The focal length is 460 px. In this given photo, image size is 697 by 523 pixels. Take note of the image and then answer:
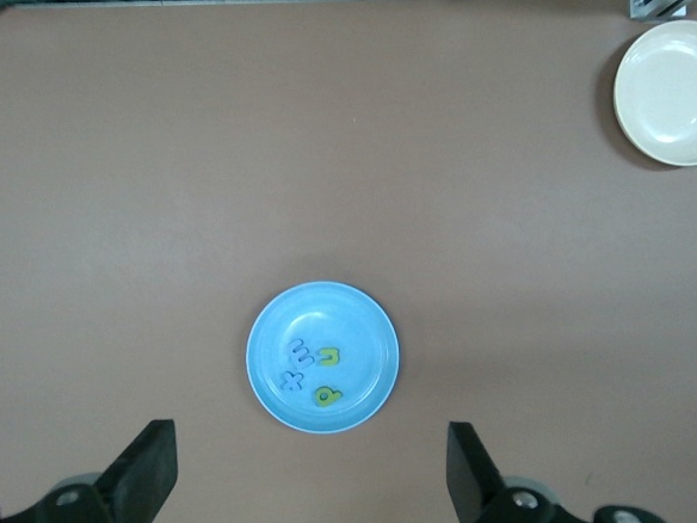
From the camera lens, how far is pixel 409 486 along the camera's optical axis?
62.9cm

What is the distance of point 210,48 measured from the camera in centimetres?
63.1

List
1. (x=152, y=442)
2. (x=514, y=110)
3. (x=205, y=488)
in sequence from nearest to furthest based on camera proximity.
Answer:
1. (x=152, y=442)
2. (x=205, y=488)
3. (x=514, y=110)

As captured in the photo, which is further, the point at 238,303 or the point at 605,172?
the point at 605,172

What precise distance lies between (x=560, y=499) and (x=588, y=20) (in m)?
0.681

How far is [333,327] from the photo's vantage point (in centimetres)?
62.3

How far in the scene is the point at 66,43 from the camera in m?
0.619

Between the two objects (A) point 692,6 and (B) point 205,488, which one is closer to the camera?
(B) point 205,488

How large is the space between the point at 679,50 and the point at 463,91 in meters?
0.317

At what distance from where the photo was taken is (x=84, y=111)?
61.6cm

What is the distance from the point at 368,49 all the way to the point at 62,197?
0.461 metres

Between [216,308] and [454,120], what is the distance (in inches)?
16.44

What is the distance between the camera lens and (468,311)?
642 millimetres

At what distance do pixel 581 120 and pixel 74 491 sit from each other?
73.2 centimetres

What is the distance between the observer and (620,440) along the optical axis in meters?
0.652

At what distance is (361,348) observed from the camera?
62.5 cm

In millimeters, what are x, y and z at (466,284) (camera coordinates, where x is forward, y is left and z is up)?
(643, -163, -32)

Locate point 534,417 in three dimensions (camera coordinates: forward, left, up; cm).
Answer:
(64.4, -26.0, -21.8)

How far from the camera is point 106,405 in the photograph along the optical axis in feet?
1.984

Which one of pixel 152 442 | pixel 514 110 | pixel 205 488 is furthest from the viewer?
pixel 514 110

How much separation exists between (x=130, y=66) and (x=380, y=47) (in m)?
0.341

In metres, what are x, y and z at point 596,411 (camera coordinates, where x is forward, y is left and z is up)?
(0.650, -0.350, -0.212)
